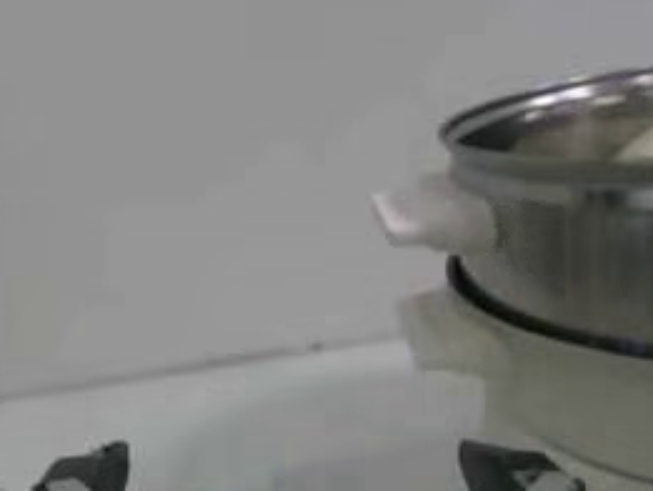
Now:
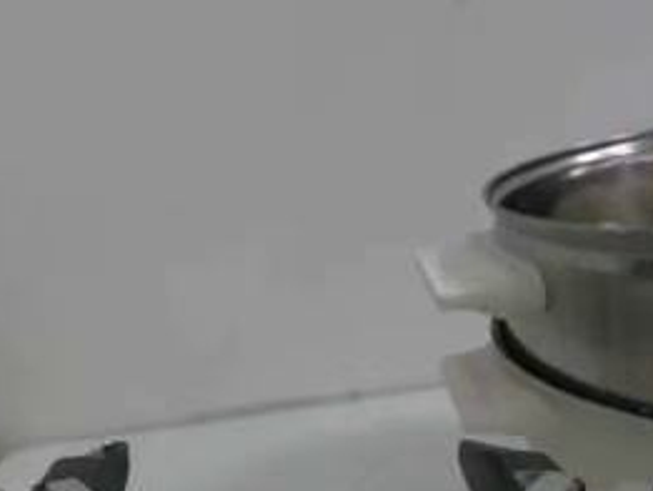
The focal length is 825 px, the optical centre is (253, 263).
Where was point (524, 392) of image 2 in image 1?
[476, 329]
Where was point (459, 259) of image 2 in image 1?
[412, 197]
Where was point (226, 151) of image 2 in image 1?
[185, 100]
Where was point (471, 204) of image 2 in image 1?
[427, 142]
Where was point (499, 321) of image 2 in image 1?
[453, 260]
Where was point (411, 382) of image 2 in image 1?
[373, 332]
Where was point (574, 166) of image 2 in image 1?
[530, 109]
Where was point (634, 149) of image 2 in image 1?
[590, 92]
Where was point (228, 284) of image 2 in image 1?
[189, 235]
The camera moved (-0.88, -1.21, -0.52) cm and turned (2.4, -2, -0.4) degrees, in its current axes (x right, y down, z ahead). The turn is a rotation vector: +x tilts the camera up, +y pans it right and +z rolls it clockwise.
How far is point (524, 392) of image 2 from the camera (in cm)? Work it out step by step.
In image 1: (476, 329)
Lens distortion: small
With the camera's turn undone = (476, 329) rotated by (-2.4, 2, 0.4) degrees = (508, 366)
Parallax in y = 366 - 392 = -26 px
Pixels from centre = 366 - 263 = 103 px
Depth = (focal length * move down - pixels from centre * move ahead) / parallax = (825 * (-1.21) - 103 * (-0.52)) / (-26) = (-998.25 - (-53.56)) / (-26) = -944.69 / (-26) = 36.3 cm
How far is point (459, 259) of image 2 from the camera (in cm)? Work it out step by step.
In image 1: (412, 197)
Lens distortion: small
With the camera's turn undone = (412, 197) rotated by (-2.4, 2, 0.4) degrees = (442, 233)
Parallax in y = 233 - 259 = -26 px
Pixels from centre = 233 - 263 = -30 px
Depth = (focal length * move down - pixels from centre * move ahead) / parallax = (825 * (-1.21) - (-30) * (-0.52)) / (-26) = (-998.25 - 15.6) / (-26) = -1013.85 / (-26) = 39.0 cm
